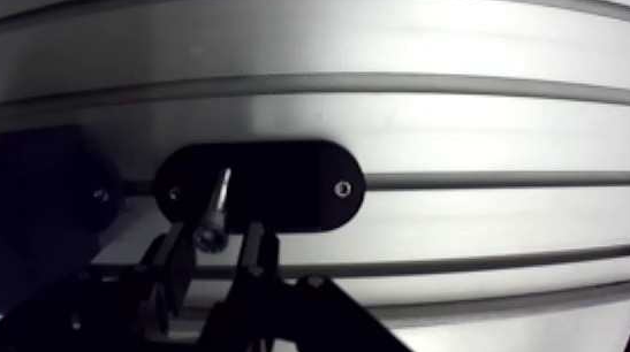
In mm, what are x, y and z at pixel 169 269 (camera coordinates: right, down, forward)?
(-48, 31, 138)

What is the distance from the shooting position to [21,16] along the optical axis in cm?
19.6

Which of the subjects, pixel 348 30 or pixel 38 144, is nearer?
pixel 38 144

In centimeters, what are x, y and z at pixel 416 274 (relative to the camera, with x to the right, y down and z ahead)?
(5.7, 5.5, 23.9)

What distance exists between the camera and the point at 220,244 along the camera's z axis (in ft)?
0.548

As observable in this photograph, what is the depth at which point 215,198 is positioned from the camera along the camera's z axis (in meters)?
0.181

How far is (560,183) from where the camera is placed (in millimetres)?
229

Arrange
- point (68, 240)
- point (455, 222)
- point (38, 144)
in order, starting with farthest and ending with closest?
point (455, 222), point (68, 240), point (38, 144)

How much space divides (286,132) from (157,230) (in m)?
0.088

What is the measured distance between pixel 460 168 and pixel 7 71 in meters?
0.254

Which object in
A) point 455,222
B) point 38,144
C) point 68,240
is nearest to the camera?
point 38,144

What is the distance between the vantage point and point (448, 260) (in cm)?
24.2

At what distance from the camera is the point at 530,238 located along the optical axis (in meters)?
0.233

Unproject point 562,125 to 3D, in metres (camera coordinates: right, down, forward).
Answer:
(0.137, -0.029, 0.216)

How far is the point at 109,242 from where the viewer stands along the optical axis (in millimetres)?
228

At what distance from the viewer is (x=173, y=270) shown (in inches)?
5.59

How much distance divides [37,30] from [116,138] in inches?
3.07

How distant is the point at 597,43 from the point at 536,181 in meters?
0.088

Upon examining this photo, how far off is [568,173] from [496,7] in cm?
10.5

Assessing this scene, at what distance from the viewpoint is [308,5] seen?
0.197m

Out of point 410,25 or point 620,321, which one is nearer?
point 410,25

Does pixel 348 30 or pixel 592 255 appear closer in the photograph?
pixel 348 30

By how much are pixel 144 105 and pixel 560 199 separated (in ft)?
0.765
